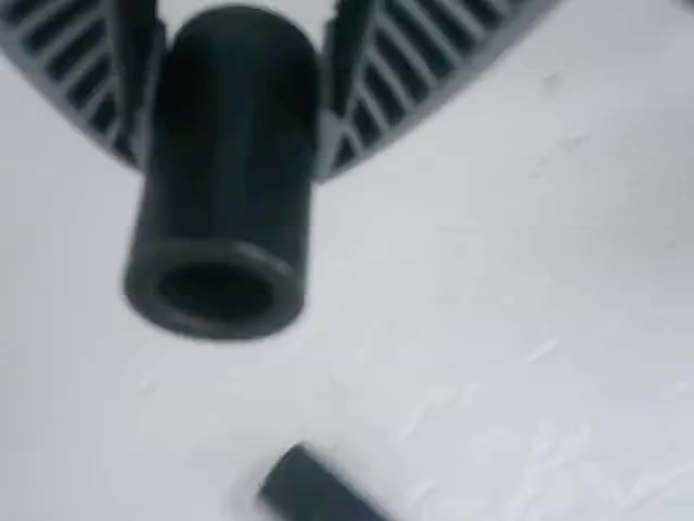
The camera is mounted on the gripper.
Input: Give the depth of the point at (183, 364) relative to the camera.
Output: 0.273 metres
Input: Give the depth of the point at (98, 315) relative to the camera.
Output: 0.262 metres
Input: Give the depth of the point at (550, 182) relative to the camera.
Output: 0.285 metres
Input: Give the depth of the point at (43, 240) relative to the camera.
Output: 0.253 metres
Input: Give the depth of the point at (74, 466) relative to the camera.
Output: 0.274 metres
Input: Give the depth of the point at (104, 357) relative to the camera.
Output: 0.266 metres
